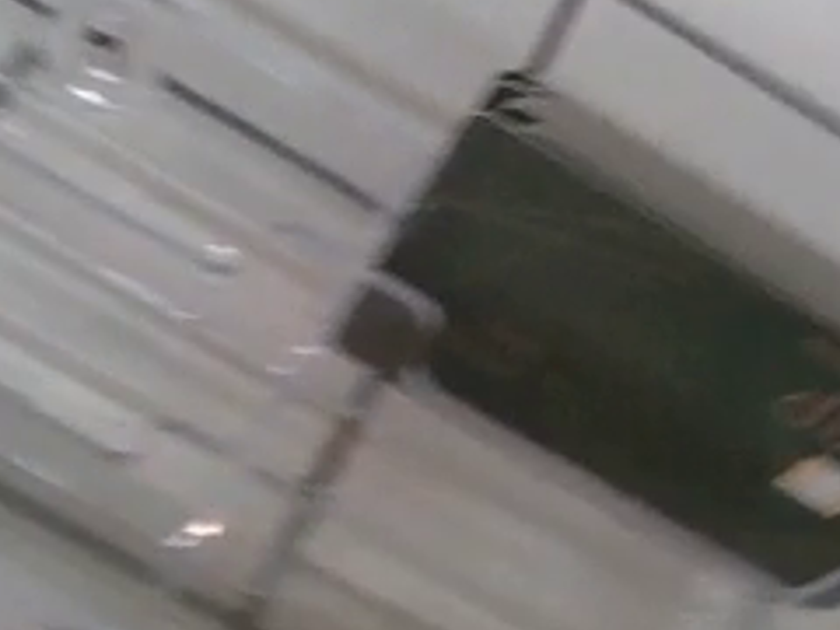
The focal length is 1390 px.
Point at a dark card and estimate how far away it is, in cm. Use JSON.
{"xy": [715, 369], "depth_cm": 18.9}
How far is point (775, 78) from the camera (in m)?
0.375
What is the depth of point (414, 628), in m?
0.274
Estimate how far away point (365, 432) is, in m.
0.288
